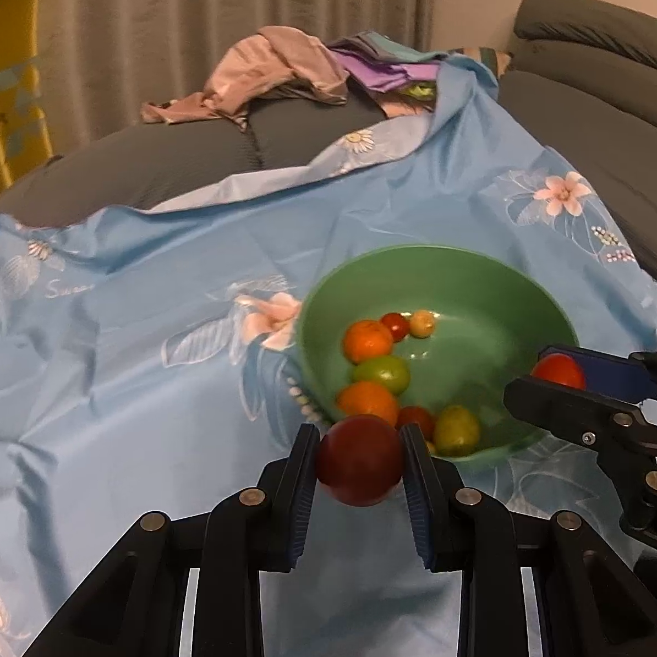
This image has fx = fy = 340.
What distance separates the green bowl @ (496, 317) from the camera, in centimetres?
Approx. 30.2 centimetres.
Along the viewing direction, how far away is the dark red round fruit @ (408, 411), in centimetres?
Approx. 23.7 centimetres.
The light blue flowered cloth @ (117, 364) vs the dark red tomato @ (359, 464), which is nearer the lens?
The dark red tomato.
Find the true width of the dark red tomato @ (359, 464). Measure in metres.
Approx. 0.027 metres.
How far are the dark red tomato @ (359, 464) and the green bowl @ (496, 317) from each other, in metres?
Approx. 0.248 metres.
